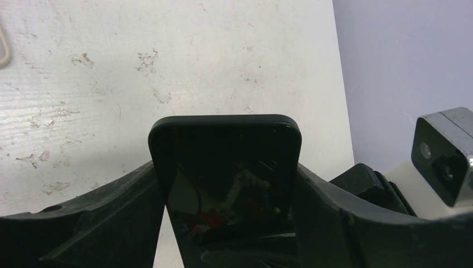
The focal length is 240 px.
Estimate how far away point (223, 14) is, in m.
0.381
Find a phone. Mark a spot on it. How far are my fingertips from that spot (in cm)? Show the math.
Where the fingertips would meet: pixel (226, 164), depth: about 14.9 cm
Phone: pixel (225, 156), depth: about 11.3 cm
Forward = object depth - fingertip depth = 11.3 - 14.9 = -3.6 cm
Right of the fingertips: about 0.1 cm
Down from the fingertips: about -0.8 cm
Straight-line distance = sqrt(forward^2 + right^2 + down^2) = sqrt((-3.6)^2 + 0.1^2 + (-0.8)^2) = 3.7 cm
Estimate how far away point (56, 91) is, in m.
0.239
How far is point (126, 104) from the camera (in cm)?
28.2
